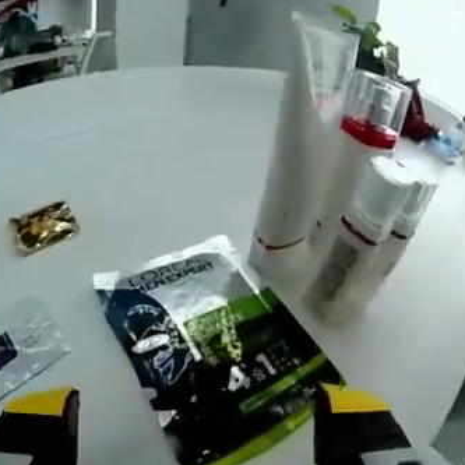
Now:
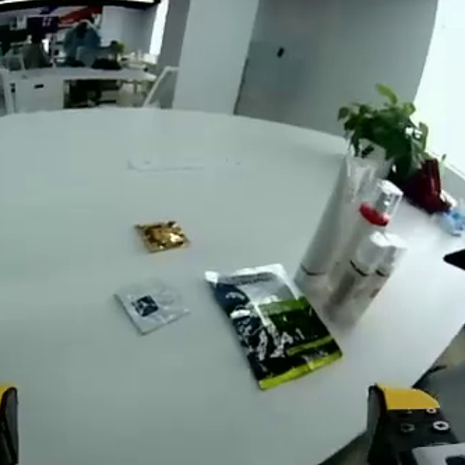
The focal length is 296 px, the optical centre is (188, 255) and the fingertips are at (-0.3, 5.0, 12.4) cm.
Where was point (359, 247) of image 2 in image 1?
[357, 193]
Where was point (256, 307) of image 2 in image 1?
[180, 327]
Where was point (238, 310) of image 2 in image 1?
[148, 337]
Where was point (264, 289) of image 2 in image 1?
[195, 288]
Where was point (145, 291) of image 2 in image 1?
[3, 326]
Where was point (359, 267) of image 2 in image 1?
[360, 228]
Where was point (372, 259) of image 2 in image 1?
[384, 210]
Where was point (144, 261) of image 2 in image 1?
[14, 273]
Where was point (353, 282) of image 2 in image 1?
[355, 258]
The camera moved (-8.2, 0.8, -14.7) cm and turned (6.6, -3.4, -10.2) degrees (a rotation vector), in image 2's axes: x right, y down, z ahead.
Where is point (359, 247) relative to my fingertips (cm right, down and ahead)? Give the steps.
Same point in image 1: (357, 193)
Lens distortion: too large to triangulate
Depth: about 28.8 cm
Right of the camera: about 18.9 cm
Down from the camera: about -0.8 cm
Offset = (right, down, depth) - fingertips = (18.9, -0.8, 28.8) - (-0.3, 5.0, 12.4) = (19.2, -5.8, 16.4) cm
Between the fingers? no
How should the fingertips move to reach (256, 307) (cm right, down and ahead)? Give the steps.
Same point in image 1: (180, 327)
Lens distortion: small
Corrected for the turn = (180, 327) rotated by (-6.6, 3.4, 10.2) degrees = (181, 363)
Parallax in x = 181 - 256 = -75 px
Pixels from centre = 181 - 188 = -7 px
Depth = (focal length * move right - pixels from centre * move ahead) / parallax = (296 * (-8.2) - (-7) * (-14.7)) / (-75) = (-2427.2 - 102.9) / (-75) = -2530.1 / (-75) = 33.7 cm
Right of the camera: about 7.9 cm
Down from the camera: about 6.1 cm
Offset = (right, down, depth) - fingertips = (7.9, 6.1, 33.7) - (-0.3, 5.0, 12.4) = (8.2, 1.1, 21.3) cm
Between the fingers? no
